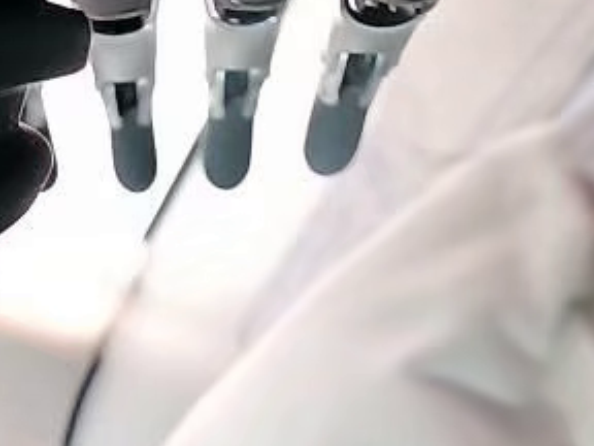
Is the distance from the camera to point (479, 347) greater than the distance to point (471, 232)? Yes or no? no
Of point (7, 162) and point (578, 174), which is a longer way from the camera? Point (578, 174), I'd say.
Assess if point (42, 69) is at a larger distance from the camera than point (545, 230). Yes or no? no
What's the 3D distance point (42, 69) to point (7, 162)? Roughly 1.0 centimetres.
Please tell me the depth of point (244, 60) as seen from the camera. Approximately 17.5 centimetres.
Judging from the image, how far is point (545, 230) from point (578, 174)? The distance is about 9.3 centimetres.
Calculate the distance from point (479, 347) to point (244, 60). It comes to 40.6 centimetres.
